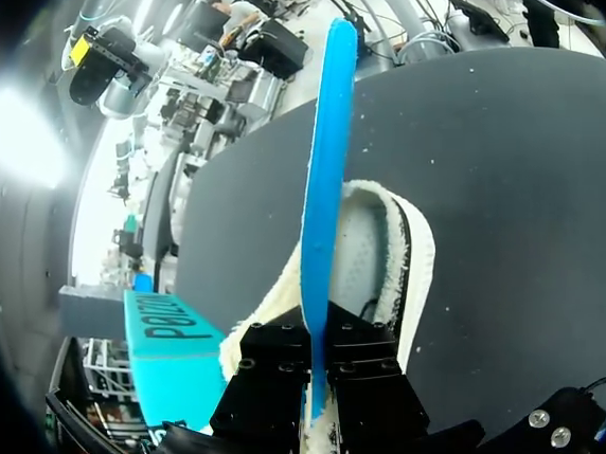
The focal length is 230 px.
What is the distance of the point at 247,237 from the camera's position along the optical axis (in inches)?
11.99

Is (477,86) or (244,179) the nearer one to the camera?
(477,86)

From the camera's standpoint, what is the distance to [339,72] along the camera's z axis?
6.4 centimetres

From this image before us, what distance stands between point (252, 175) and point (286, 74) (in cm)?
205.4

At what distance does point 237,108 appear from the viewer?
5.640ft

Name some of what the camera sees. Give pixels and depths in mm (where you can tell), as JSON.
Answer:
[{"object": "blue-edged insole", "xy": [330, 125], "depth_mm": 68}, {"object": "shoe", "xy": [416, 252]}]

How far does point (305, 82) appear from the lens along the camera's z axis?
163.5 cm

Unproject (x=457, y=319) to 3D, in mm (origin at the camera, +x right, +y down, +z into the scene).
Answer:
(101, 62, 113)

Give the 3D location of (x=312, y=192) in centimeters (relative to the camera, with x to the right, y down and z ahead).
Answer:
(0.3, -1.2, 7.3)

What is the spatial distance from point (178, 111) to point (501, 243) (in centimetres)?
403.1

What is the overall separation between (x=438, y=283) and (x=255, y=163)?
0.296 meters

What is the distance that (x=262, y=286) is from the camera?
26.1 cm

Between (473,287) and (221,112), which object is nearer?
(473,287)

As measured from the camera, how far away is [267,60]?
1.663 metres

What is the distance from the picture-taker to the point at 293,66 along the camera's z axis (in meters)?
1.715

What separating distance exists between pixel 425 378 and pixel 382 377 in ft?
0.329

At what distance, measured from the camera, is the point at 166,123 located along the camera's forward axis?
2793mm

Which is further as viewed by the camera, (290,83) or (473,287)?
(290,83)
